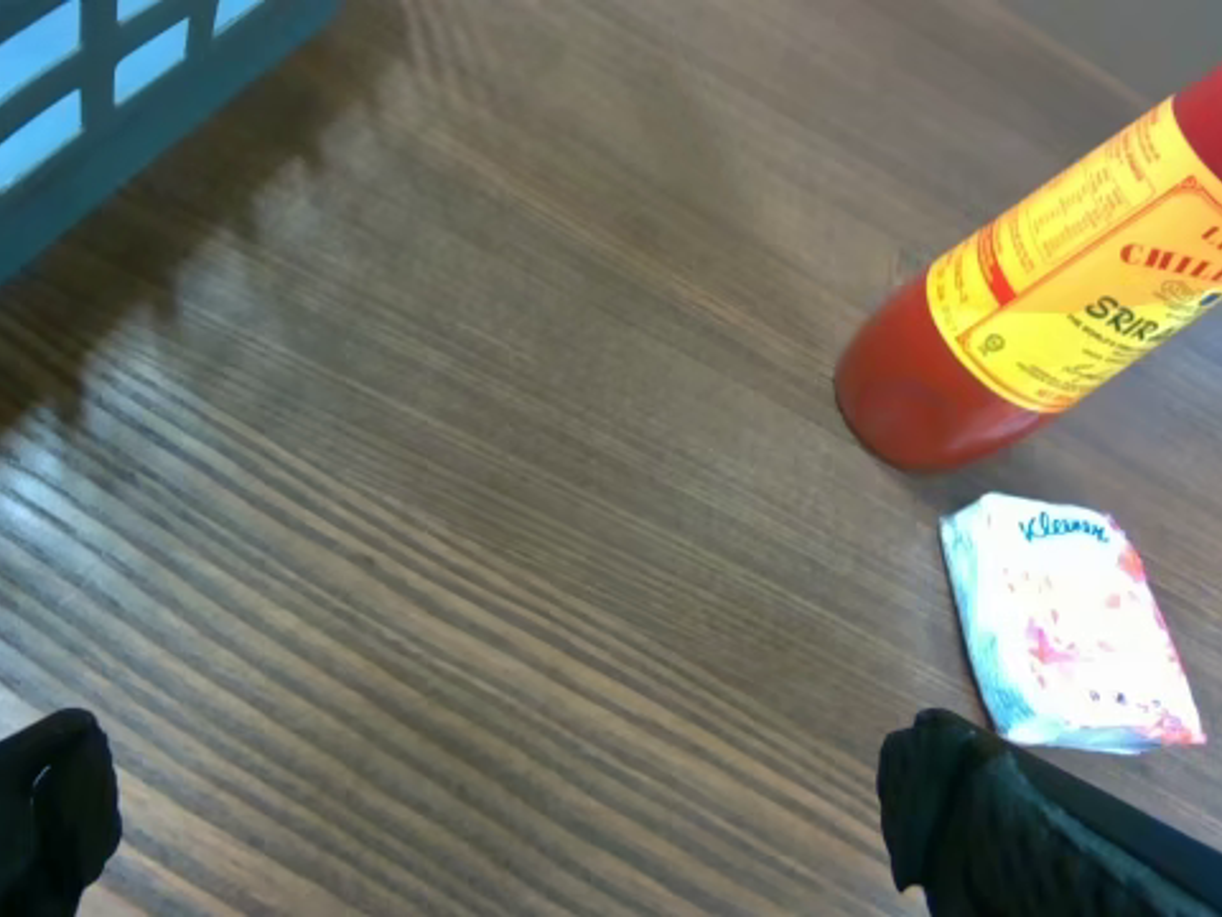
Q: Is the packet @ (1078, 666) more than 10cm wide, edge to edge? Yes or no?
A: No
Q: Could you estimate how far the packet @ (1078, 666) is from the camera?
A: 23.4cm, roughly.
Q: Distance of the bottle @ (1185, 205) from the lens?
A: The depth is 19.1cm.
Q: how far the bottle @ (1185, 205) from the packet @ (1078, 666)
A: Somewhere around 12.6cm.
